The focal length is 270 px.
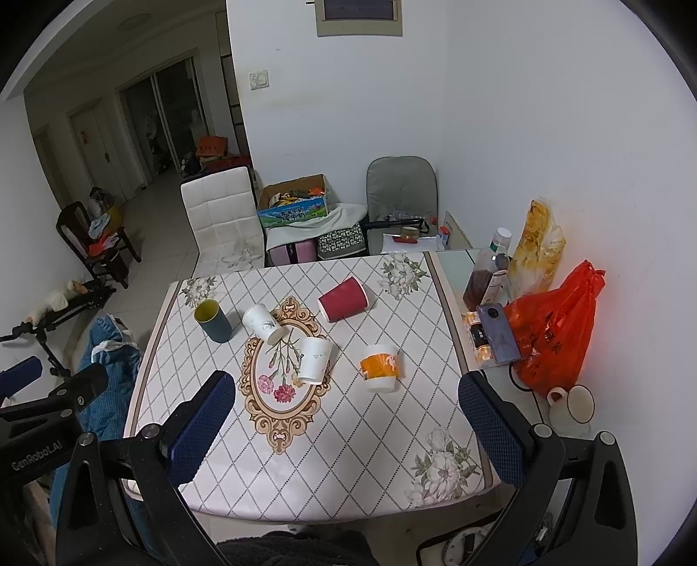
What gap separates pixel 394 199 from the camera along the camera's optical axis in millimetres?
1346

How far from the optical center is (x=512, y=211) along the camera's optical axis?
71.2cm

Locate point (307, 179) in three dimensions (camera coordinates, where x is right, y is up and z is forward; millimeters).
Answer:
(-201, 615, 1308)

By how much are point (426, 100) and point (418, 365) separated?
1197 mm

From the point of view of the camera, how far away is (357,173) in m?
1.306

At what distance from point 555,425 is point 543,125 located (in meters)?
0.732

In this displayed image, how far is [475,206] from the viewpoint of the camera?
3.164ft

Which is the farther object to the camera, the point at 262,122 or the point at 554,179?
the point at 262,122

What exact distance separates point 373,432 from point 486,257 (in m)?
0.462

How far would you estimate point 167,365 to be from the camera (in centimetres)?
58.8

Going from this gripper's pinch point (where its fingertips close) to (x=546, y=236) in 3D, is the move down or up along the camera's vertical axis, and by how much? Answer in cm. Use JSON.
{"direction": "up", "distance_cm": 17.4}

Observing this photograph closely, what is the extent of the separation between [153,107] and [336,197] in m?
4.088

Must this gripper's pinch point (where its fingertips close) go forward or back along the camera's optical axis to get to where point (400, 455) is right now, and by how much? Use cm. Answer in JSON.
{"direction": "forward", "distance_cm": 32.0}

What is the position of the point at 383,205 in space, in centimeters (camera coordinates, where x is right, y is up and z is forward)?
(19.7, 48.7, 136.5)

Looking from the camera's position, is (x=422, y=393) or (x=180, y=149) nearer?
(x=422, y=393)

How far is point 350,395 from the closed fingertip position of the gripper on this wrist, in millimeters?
445

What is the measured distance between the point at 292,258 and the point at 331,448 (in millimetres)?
1025

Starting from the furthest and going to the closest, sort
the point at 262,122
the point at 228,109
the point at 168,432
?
the point at 228,109
the point at 262,122
the point at 168,432

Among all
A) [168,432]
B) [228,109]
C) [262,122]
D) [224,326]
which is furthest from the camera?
[228,109]

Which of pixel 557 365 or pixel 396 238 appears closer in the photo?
pixel 557 365

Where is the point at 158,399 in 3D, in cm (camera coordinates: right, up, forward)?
(-47.6, -26.2, 52.4)

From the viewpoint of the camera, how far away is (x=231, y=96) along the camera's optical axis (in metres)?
2.651

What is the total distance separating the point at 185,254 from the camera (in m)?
2.007

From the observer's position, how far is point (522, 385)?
519 millimetres

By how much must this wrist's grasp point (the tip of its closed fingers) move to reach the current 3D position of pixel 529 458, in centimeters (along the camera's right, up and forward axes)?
(5.6, -1.3, -7.2)

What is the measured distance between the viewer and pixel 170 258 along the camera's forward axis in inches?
78.36

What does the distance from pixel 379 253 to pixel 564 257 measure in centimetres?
87.2
